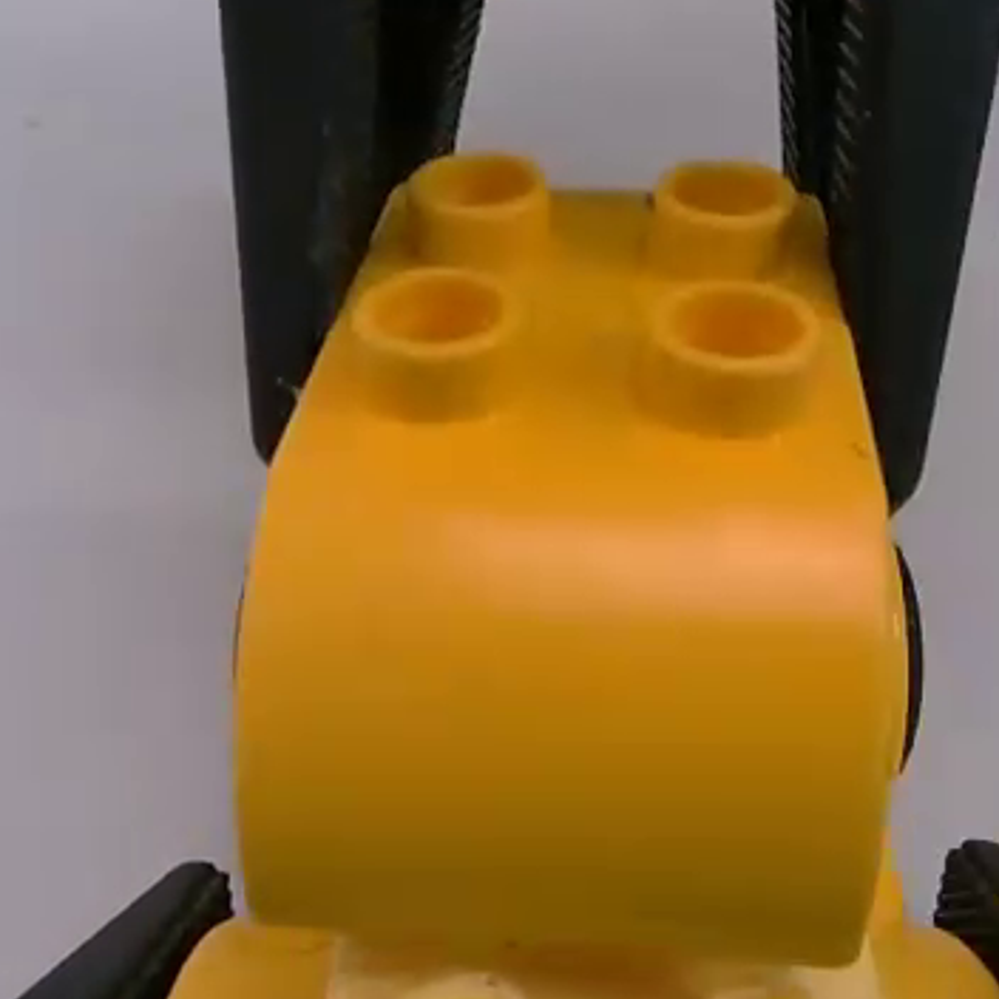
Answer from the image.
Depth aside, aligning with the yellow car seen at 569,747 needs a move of 0.0cm to the left and 3.7cm up.
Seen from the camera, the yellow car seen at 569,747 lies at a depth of 5.7cm.
